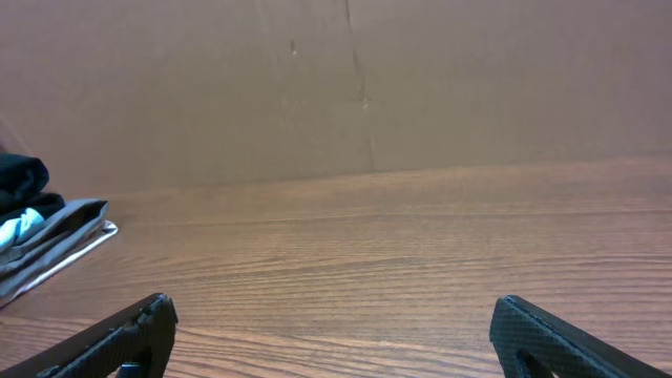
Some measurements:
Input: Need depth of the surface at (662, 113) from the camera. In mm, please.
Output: It's about 499 millimeters away.
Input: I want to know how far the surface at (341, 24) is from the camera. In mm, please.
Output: Maybe 531 millimeters.
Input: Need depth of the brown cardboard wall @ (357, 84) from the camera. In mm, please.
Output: It's 573 millimeters away.
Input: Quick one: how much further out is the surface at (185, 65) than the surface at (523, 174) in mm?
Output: Around 84 millimeters, I think.
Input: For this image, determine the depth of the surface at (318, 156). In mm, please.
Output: The surface at (318, 156) sits about 654 millimeters away.
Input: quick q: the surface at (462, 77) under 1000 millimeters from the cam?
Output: Yes
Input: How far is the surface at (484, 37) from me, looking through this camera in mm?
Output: Its depth is about 500 millimeters.
